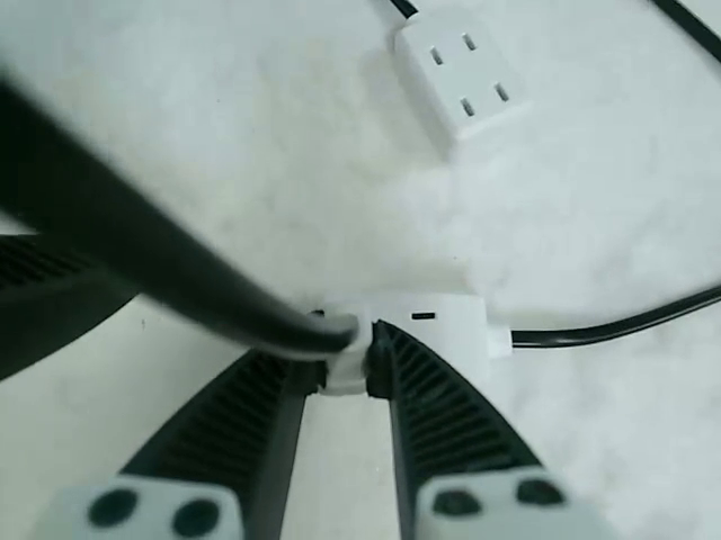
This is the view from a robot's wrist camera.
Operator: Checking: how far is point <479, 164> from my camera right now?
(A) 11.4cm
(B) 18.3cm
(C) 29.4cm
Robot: (B)
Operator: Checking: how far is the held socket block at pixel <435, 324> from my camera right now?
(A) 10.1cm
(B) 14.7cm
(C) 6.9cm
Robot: (B)
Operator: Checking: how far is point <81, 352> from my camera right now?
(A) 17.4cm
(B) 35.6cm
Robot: (A)
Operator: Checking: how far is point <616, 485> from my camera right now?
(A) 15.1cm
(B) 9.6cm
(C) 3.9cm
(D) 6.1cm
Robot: (A)
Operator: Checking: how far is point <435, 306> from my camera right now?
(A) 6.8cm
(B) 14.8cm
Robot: (B)
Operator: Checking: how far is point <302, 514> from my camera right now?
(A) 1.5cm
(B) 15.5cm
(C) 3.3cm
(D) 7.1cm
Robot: (B)
